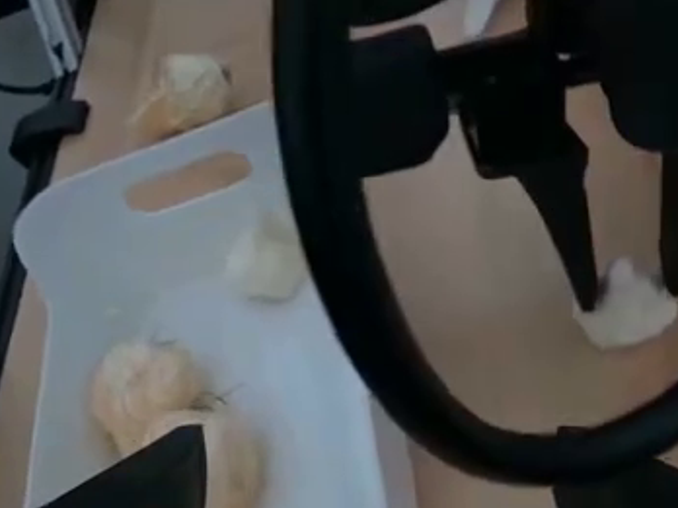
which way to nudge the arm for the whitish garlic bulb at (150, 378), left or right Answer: Left.
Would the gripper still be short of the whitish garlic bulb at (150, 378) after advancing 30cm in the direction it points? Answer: No.
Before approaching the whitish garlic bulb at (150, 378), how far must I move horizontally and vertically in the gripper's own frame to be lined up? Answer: Left by 8.1cm; down by 4.5cm.
